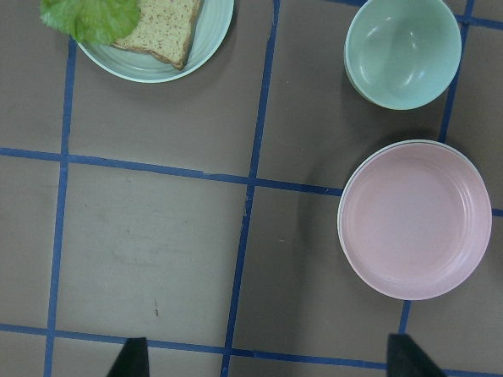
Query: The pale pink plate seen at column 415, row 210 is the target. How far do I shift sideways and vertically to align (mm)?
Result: 227mm right; 7mm up
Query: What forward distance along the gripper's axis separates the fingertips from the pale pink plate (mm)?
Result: 371mm
